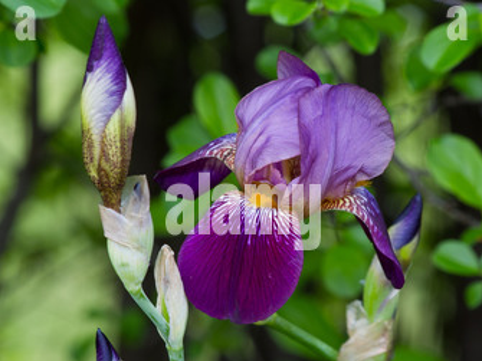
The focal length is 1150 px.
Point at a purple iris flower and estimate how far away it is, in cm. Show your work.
Pixel: (288, 167)
Edges: (202, 308), (351, 87)
Size in the image = sqrt((351 - 202)**2 + (308 - 87)**2) = 267 px
Physical size ~ 10.1 cm
Distance from the camera = focal length * physical size / size in the image = 1150 * 10.1 / 267 = 43.5 cm
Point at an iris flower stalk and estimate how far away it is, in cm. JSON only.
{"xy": [130, 207], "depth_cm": 44.0}
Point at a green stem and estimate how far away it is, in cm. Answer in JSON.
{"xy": [333, 358], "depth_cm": 47.5}
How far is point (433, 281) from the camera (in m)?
0.976
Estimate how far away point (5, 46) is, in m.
0.538
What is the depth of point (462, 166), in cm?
59.5
